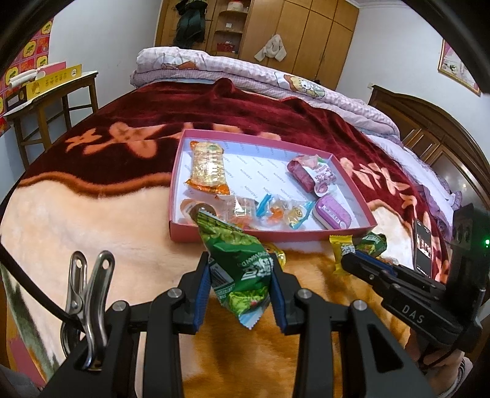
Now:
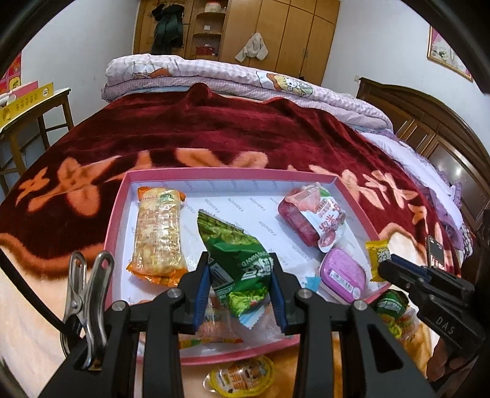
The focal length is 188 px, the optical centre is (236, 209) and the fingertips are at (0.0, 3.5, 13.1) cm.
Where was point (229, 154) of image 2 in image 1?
[252, 132]
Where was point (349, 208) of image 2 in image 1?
[342, 178]
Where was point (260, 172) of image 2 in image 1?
[276, 142]
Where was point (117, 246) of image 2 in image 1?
[178, 171]
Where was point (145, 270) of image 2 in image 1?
[200, 182]
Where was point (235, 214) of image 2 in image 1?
[257, 167]
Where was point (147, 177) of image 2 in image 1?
[198, 135]
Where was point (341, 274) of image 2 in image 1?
[330, 209]
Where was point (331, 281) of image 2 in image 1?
[323, 212]
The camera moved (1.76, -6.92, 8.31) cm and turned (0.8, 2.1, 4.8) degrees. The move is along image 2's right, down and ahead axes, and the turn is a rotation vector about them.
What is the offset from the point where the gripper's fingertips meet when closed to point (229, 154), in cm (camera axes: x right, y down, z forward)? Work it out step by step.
In image 1: (252, 132)
Lens distortion: too large to triangulate
Depth ≈ 27.6 cm
Right of the camera ≈ -1.2 cm
Down from the camera ≈ -8.3 cm
Offset = (right, down, depth) − fingertips = (-1.2, -8.3, 27.6) − (0.0, 3.5, 13.1) = (-1.2, -11.8, 14.5) cm
Would the fingertips close on that exact spot? no
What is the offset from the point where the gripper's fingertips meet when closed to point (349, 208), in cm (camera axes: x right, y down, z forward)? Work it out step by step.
In image 1: (342, 178)
Lens distortion: too large to triangulate
Depth ≈ 22.9 cm
Right of the camera ≈ 15.8 cm
Down from the camera ≈ -0.2 cm
Offset = (right, down, depth) − fingertips = (15.8, -0.2, 22.9) − (0.0, 3.5, 13.1) = (15.8, -3.7, 9.8) cm
Would the fingertips close on that exact spot? no
